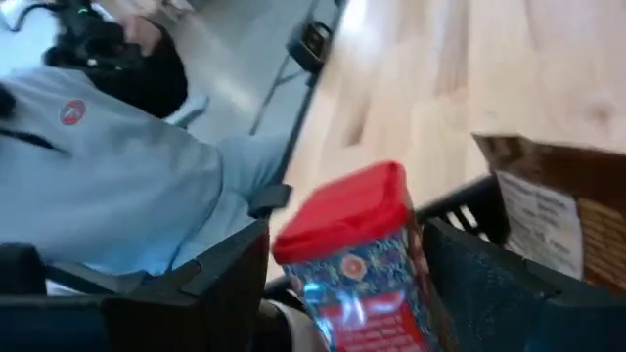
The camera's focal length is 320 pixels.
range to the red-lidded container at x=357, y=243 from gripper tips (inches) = 0.6
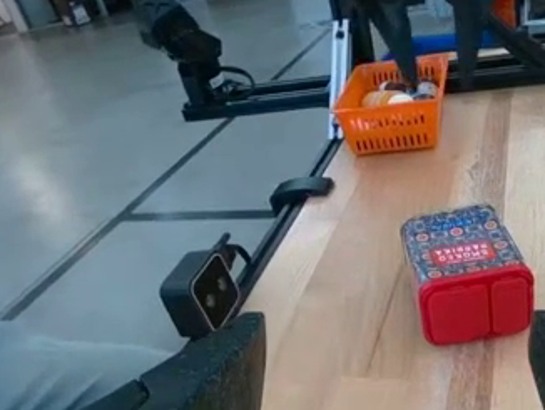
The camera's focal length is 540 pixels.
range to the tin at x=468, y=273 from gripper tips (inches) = 8.2
